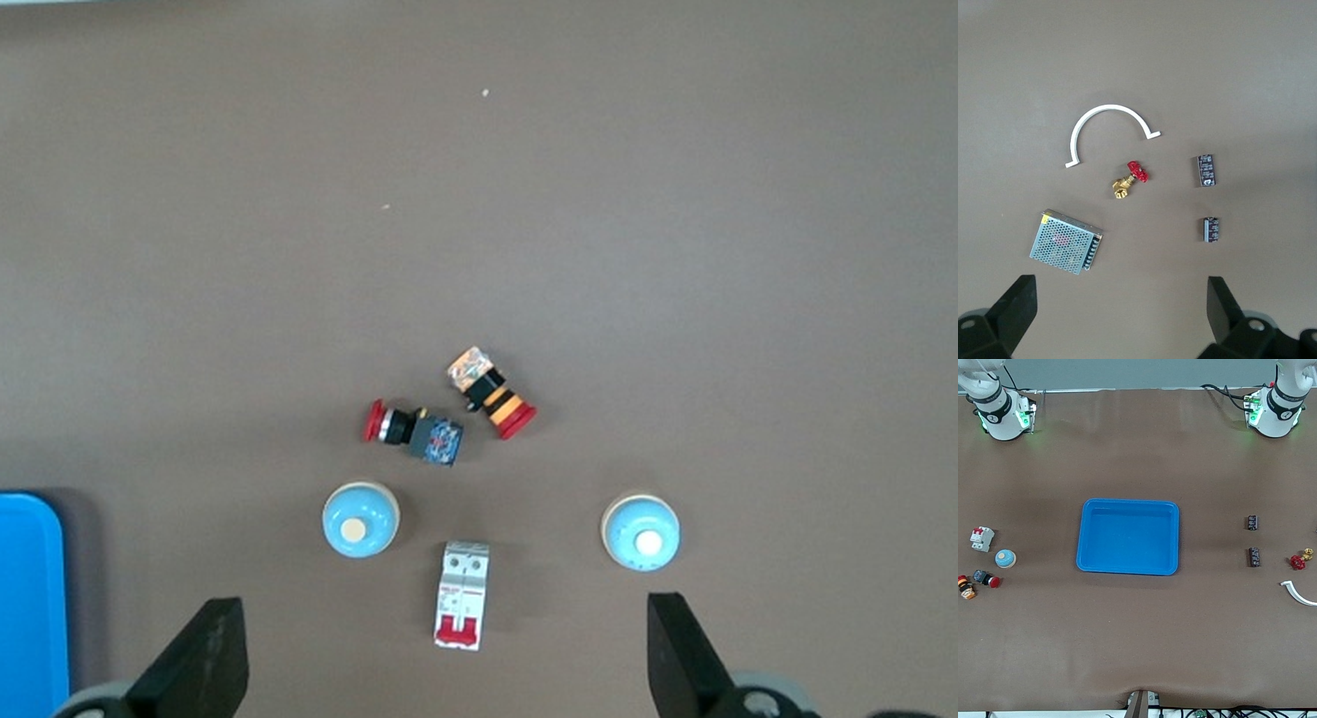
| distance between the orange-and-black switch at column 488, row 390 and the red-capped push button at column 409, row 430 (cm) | 7 |
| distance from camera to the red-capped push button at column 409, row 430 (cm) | 56 |
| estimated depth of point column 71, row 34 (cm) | 59 |
